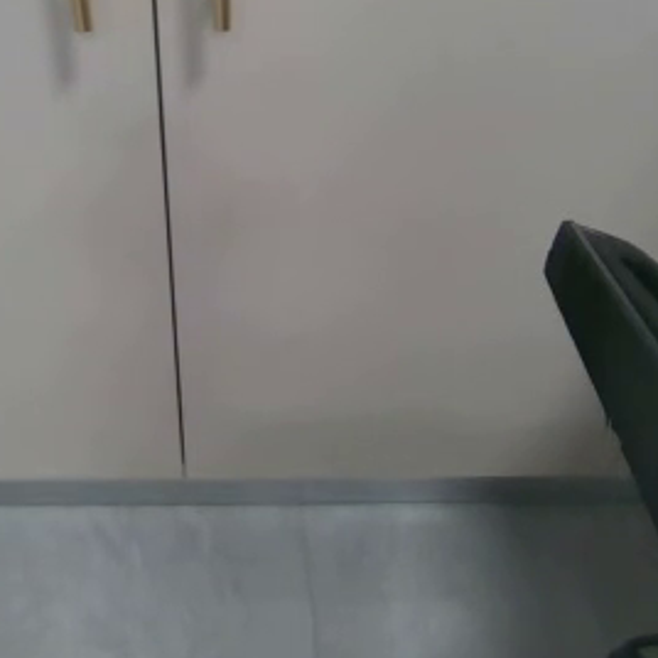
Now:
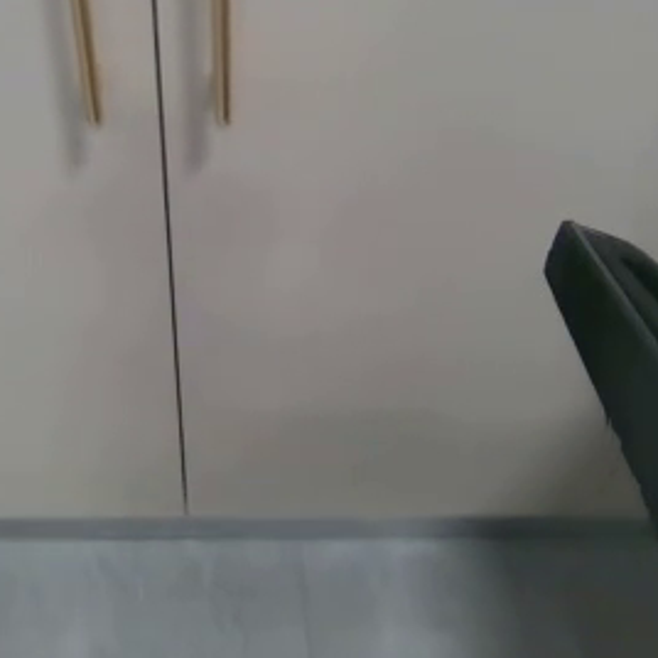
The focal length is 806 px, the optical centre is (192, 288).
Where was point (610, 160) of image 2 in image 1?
[634, 82]
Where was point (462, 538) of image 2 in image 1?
[469, 504]
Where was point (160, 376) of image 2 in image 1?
[157, 324]
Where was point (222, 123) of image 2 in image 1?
[220, 32]
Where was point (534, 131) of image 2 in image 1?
[553, 49]
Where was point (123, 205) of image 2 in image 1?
[117, 131]
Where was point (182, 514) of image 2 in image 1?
[180, 476]
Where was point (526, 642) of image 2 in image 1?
[540, 610]
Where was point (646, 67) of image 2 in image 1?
out of view
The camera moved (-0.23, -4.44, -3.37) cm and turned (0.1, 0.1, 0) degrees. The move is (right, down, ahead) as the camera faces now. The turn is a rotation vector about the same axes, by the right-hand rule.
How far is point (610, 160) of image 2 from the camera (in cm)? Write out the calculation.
In image 1: (634, 82)
Lens distortion: too large to triangulate
Estimated depth ~ 54.8 cm
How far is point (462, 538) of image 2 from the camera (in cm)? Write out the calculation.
In image 1: (469, 504)
Lens distortion: small
With the camera's turn undone = (469, 504) rotated by (-0.1, -0.1, 0) degrees = (468, 505)
Shift in y = 505 - 538 = -33 px
Pixels from centre = 505 - 288 = 217 px
Depth = (focal length * move down - pixels from centre * move ahead) / shift = (806 * (-4.44) - 217 * (-3.37)) / (-33) = (-3578.64 - (-731.29)) / (-33) = -2847.35 / (-33) = 86.3 cm
